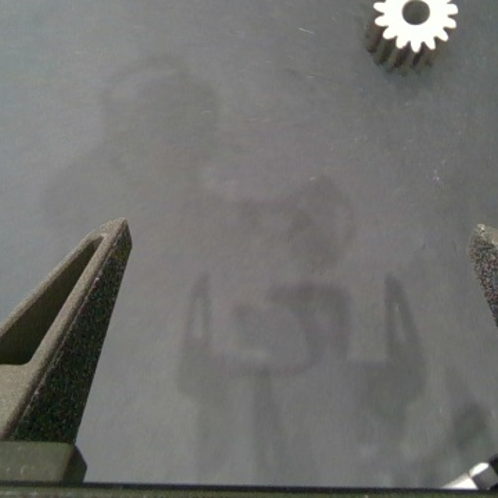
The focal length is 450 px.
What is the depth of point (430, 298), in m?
0.245
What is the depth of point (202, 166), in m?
0.253
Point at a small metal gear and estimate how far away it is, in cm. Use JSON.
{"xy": [415, 21], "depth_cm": 24.2}
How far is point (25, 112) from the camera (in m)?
0.258
